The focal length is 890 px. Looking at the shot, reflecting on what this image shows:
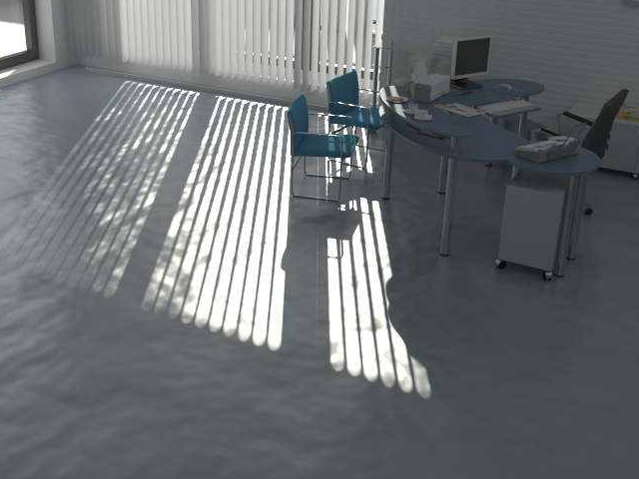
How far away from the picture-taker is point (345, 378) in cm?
480

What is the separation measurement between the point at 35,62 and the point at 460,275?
22.0 feet

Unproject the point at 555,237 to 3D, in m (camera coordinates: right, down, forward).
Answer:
(1.51, -0.02, 5.80)

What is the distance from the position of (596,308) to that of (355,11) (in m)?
4.88

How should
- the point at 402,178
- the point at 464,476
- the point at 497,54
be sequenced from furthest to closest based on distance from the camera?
1. the point at 497,54
2. the point at 402,178
3. the point at 464,476

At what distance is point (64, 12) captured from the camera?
10.4m

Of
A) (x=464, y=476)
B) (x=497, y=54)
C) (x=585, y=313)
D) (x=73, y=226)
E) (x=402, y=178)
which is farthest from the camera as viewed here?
(x=497, y=54)

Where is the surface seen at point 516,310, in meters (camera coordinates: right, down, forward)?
(1.20, 0.43, 5.55)

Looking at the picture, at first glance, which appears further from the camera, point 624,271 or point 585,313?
point 624,271

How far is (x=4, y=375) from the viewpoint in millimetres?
4686

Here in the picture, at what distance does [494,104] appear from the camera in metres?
7.11

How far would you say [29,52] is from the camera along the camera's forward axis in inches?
410

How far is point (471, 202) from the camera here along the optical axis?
7120 millimetres

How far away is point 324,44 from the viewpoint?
915 centimetres

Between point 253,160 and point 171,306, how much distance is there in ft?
8.83

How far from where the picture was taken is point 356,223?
6.67 meters

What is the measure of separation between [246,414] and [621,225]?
12.0 ft

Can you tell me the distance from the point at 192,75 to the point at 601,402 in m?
6.74

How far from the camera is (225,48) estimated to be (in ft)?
31.7

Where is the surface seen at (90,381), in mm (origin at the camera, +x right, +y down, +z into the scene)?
(-1219, 757, 4672)

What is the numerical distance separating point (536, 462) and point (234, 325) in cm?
189

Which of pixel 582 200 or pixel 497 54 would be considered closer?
pixel 582 200

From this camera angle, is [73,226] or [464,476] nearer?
[464,476]
